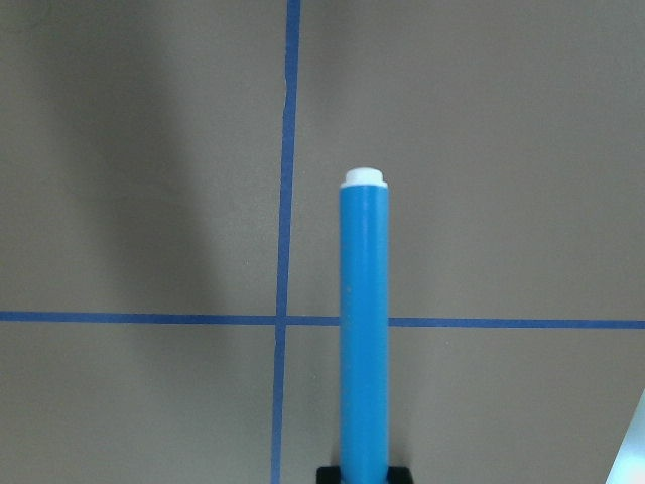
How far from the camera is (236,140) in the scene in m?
0.374

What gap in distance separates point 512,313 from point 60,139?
43.0cm

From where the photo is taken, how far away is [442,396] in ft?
1.616

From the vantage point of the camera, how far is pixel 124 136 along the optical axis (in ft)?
1.202

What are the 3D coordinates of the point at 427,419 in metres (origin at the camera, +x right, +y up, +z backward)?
(0.114, -0.195, -0.504)

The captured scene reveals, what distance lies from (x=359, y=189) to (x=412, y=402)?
407 millimetres

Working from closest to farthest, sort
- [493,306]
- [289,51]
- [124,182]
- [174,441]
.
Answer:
1. [289,51]
2. [124,182]
3. [493,306]
4. [174,441]

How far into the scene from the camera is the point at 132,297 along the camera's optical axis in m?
0.421

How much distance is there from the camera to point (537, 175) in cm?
40.5

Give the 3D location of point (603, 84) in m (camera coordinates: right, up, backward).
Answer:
(0.228, 0.127, -0.377)

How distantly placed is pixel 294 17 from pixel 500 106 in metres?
0.178

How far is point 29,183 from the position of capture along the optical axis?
375 mm

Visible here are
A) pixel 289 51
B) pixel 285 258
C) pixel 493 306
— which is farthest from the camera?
pixel 493 306

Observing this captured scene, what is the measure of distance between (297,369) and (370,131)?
0.798 feet

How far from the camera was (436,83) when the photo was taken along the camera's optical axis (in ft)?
1.208

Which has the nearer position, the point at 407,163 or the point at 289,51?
the point at 289,51

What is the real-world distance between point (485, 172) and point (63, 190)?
35.2 cm

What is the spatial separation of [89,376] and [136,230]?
0.166m

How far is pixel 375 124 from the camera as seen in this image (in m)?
0.377

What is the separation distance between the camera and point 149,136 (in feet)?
1.207

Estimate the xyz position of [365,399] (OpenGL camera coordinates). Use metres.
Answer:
(0.013, -0.048, -0.141)

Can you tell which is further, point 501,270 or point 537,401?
point 537,401

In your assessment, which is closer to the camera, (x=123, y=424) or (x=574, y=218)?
(x=574, y=218)
